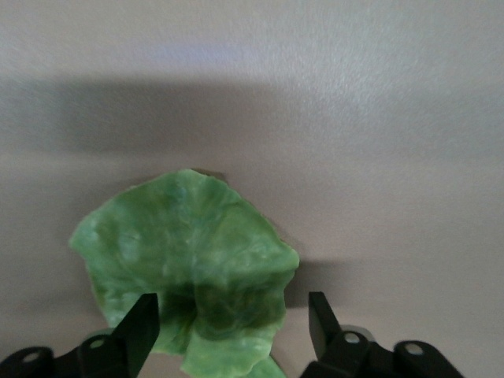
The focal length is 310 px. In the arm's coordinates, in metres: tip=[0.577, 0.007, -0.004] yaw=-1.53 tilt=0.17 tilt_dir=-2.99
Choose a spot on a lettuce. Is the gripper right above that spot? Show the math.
Lettuce: at (189, 264)
Where the gripper would land: (233, 301)
Gap right in the image ≈ -0.018 m
Gap up in the image ≈ 0.037 m
Image right, in the arm's axes = (cos(yaw), sin(yaw)) = (cos(-1.53), sin(-1.53)) = (0.041, -0.999)
Image up, in the arm's axes = (-sin(yaw), cos(yaw)) = (0.999, 0.041)
Move = gap right × image right + gap up × image up = -0.018 × (0.041, -0.999) + 0.037 × (0.999, 0.041) = (0.036, 0.019) m
Goal = tip + move = (0.577, 0.007) + (0.036, 0.019) = (0.613, 0.026) m
Distance to move = √(0.036² + 0.019²) = 0.041 m
Lined up (within 0.02 m)? 0.041 ≥ 0.02, so no
